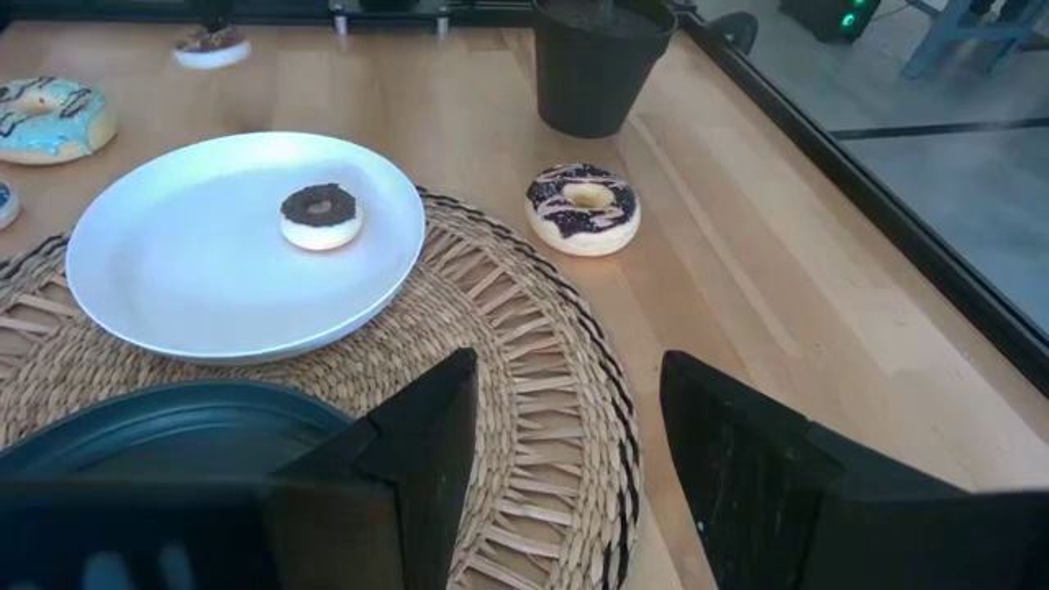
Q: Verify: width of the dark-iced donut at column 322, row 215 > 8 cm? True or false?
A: False
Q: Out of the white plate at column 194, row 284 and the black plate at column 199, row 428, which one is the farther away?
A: white plate
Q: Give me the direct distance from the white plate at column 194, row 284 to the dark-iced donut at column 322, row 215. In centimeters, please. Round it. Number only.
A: 8
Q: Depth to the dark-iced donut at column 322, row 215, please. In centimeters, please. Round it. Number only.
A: 33
